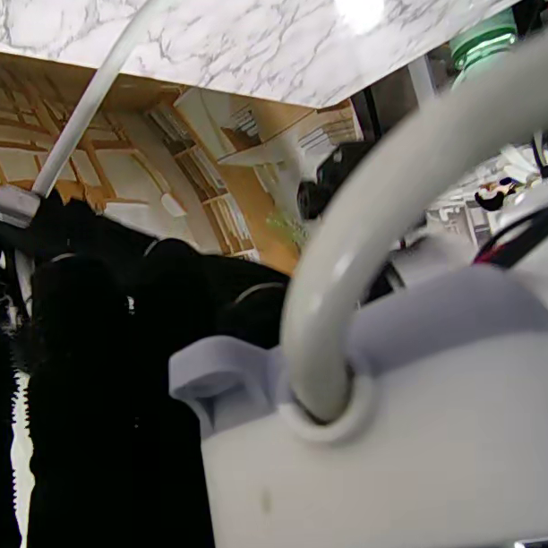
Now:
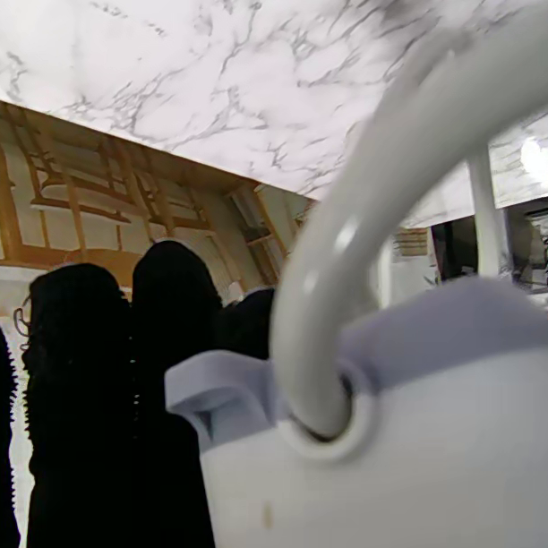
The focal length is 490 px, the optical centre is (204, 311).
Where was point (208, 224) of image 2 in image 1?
[129, 142]
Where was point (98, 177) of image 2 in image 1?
[5, 112]
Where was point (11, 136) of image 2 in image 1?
out of view
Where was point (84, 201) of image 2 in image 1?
out of view
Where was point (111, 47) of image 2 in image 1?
out of view
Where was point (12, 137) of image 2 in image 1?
out of view
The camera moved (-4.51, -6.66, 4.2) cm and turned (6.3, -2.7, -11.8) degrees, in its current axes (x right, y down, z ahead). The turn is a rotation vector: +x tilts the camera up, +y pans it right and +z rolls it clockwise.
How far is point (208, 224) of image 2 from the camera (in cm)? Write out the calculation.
Match in image 1: (129, 142)
Lens distortion: small
Without the rotation = (129, 142) rotated by (-6.3, 2.7, 11.8) degrees = (184, 192)
Shift in y = 192 - 224 = -32 px
Pixels from centre = 192 - 311 = -119 px
Depth = (focal length * move down - pixels from centre * move ahead) / shift = (490 * (-6.66) - (-119) * 4.2) / (-32) = (-3263.4 - (-499.8)) / (-32) = -2763.6 / (-32) = 86.4 cm
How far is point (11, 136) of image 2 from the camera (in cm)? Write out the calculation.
Match in image 1: out of view, so can't triangulate
Depth: about 65.3 cm
